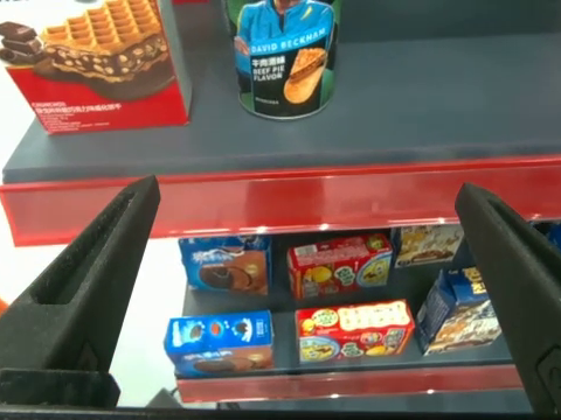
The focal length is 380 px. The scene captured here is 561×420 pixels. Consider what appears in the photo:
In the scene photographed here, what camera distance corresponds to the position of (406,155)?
23.0cm

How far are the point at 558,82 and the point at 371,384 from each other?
16.35 inches

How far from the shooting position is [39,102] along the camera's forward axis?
0.226 meters

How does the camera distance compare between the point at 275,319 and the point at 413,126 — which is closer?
the point at 413,126

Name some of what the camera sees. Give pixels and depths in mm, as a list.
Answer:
- green-patterned chip can (282, 53): 216 mm
- wafer box (96, 58): 209 mm

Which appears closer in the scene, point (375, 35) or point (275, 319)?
point (375, 35)

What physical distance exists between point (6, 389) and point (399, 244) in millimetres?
559

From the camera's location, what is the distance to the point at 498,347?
1.698 ft

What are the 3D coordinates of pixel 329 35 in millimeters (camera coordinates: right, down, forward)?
(27, -99, 217)

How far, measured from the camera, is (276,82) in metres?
0.228

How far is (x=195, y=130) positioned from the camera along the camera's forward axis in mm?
244

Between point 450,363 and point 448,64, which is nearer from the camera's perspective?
point 448,64

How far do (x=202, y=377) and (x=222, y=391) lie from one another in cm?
3.5

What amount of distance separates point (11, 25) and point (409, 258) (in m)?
0.554

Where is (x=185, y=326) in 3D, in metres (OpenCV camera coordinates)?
(-0.120, 0.147, 0.479)

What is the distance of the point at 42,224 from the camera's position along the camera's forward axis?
9.05 inches

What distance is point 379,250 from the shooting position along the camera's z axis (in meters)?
0.538

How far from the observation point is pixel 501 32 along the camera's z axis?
1.032ft
